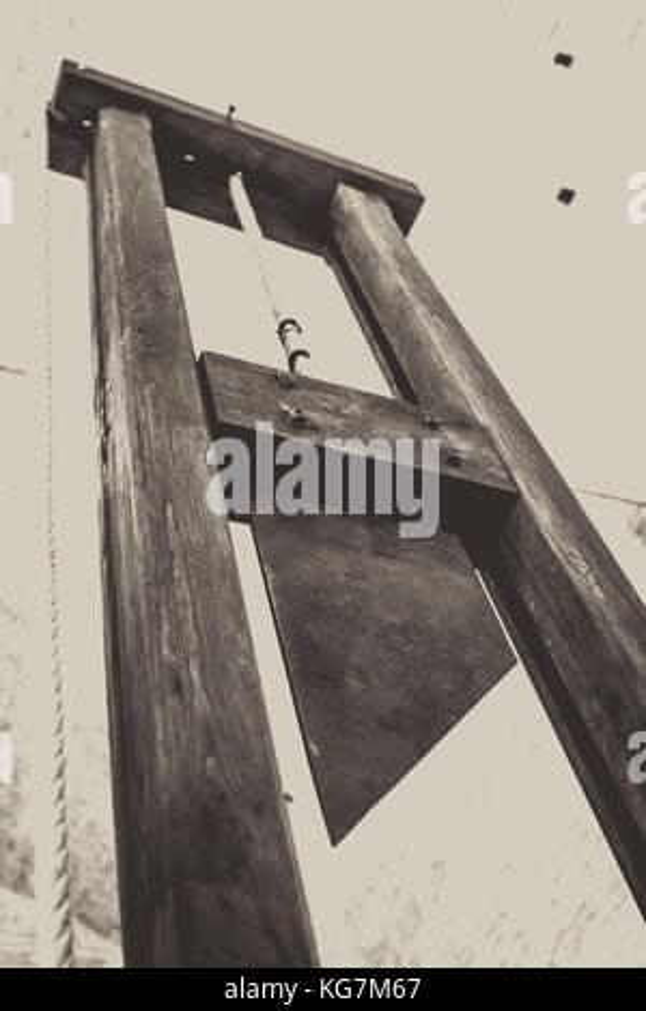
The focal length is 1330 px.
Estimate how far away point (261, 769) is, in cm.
151.7
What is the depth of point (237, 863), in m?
1.44
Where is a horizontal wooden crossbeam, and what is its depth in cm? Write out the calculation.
Pixel: (218, 155)
Endpoints: (50, 108), (412, 220)
Size in the image = √((412 − 50)² + (220 − 108)²) = 379 px
Actual size ≈ 83.0 cm
Distance = focal length × actual size ÷ size in the image = 1330 × 83.0 ÷ 379 = 291.3 cm
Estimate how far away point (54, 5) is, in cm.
338.7
